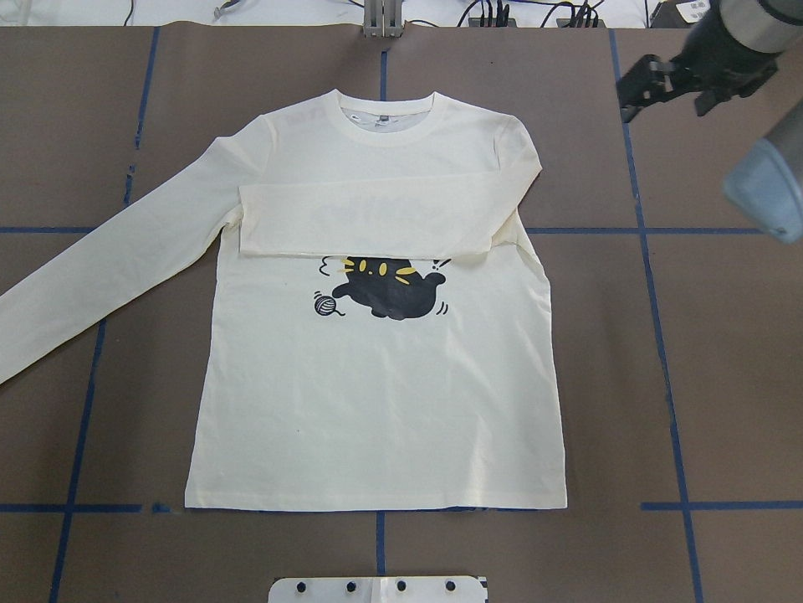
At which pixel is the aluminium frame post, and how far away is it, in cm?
(382, 18), 99.0 cm
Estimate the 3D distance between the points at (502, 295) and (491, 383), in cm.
13.3
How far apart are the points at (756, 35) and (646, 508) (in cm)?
56.2
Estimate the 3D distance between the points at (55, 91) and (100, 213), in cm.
26.1
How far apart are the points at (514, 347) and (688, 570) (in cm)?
35.1
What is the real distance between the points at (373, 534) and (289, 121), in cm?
65.3
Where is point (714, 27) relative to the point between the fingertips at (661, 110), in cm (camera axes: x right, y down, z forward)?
-2.4, -2.3, -15.8
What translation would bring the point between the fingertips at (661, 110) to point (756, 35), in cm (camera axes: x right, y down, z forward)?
-0.8, 0.0, -19.4
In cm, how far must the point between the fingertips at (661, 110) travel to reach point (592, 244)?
25.2
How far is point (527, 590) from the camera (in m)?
0.723
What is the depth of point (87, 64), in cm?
100.4
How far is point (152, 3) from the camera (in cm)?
119.6
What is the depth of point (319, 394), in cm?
80.9
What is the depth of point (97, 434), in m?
0.788
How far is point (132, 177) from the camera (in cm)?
93.1
